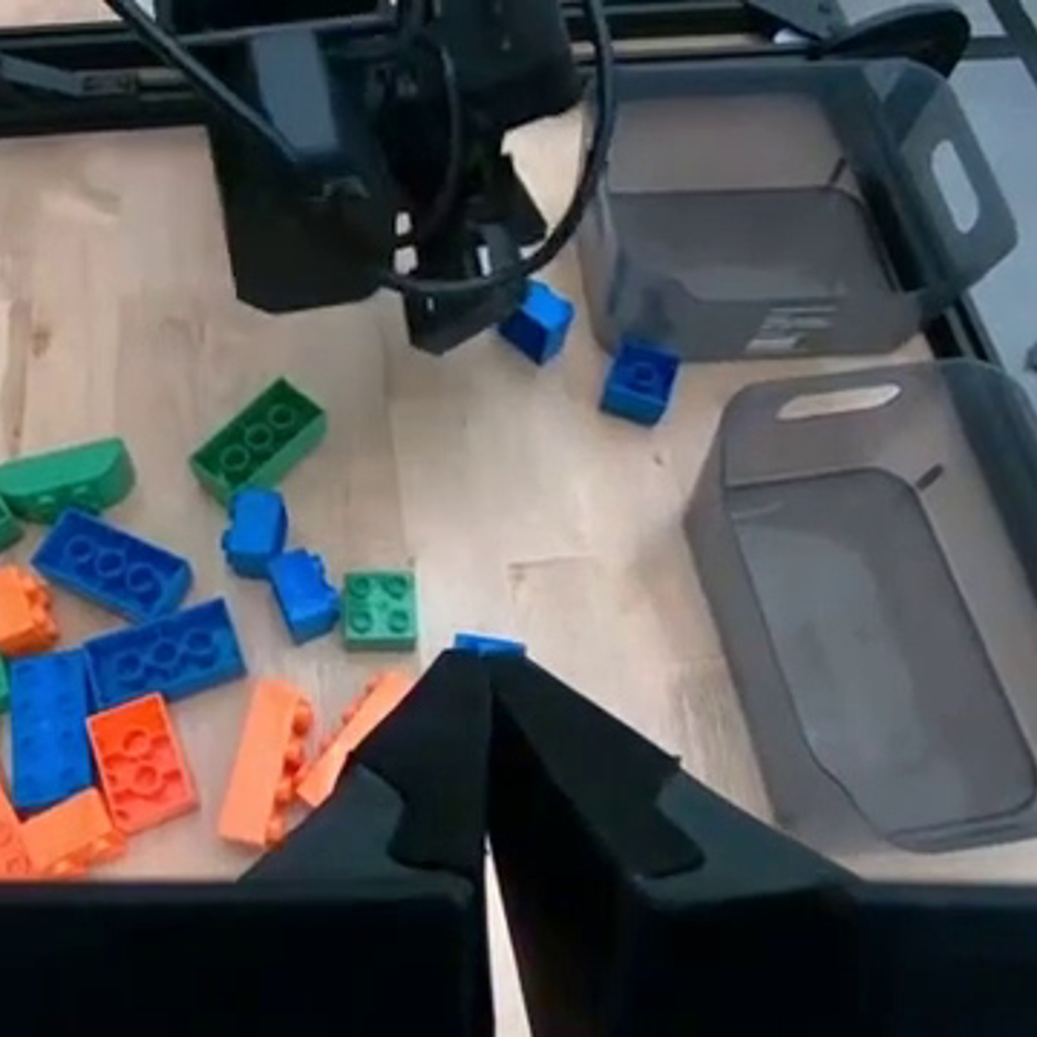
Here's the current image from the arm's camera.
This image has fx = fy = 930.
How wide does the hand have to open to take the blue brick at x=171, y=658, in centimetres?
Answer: Roughly 3.6 centimetres.
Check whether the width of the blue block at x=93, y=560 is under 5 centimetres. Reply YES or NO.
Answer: YES.
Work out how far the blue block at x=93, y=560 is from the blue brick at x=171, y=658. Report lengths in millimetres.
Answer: Roughly 59 millimetres.
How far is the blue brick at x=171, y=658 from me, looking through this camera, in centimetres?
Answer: Roughly 40.6 centimetres.
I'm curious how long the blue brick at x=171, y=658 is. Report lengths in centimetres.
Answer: Roughly 6.5 centimetres.
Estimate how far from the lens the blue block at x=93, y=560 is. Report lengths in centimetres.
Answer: Roughly 41.9 centimetres.
